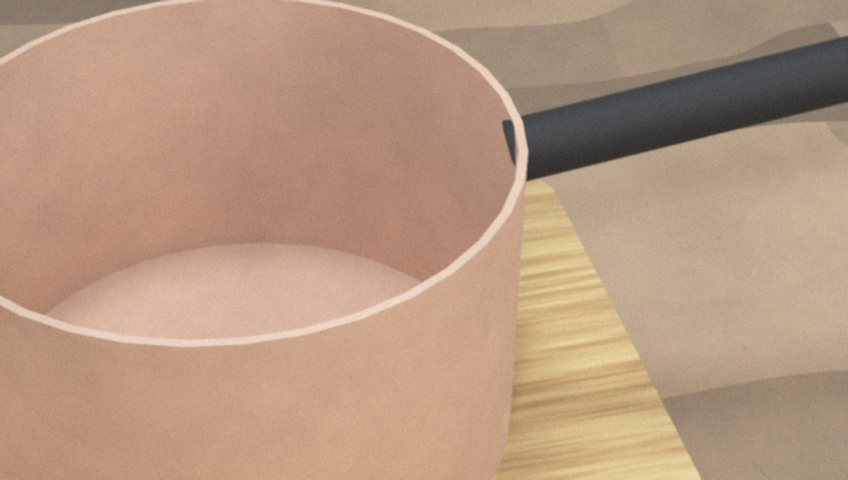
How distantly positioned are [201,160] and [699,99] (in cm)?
20.9

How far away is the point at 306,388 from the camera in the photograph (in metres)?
0.555

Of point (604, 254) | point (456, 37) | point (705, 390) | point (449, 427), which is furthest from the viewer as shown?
point (456, 37)

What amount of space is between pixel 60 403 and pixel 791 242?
330 mm

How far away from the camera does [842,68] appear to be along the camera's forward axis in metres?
0.625

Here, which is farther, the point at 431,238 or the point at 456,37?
the point at 456,37

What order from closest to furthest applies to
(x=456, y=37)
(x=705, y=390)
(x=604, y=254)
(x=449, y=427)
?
(x=449, y=427) → (x=705, y=390) → (x=604, y=254) → (x=456, y=37)

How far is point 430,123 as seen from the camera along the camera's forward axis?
0.692 m

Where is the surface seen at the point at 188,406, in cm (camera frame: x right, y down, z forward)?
(-6.9, 4.9, 55.2)

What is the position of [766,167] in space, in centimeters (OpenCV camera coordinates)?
(14.7, -3.1, 80.7)

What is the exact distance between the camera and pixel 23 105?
67.5 centimetres

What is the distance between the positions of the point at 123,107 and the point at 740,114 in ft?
0.763

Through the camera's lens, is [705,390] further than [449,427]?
Yes

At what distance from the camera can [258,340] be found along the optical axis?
1.771ft

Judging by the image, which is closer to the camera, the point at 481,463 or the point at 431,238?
the point at 481,463

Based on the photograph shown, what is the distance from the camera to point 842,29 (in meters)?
0.898

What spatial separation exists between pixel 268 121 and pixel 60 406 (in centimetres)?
19.1

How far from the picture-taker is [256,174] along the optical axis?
0.740 m

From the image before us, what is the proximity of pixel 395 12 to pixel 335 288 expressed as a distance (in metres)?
0.220

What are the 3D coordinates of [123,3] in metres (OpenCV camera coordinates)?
(-0.147, -0.116, 0.920)

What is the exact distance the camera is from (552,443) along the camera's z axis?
2.203ft

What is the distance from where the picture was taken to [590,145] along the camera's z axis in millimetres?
626

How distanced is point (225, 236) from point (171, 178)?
3.7cm
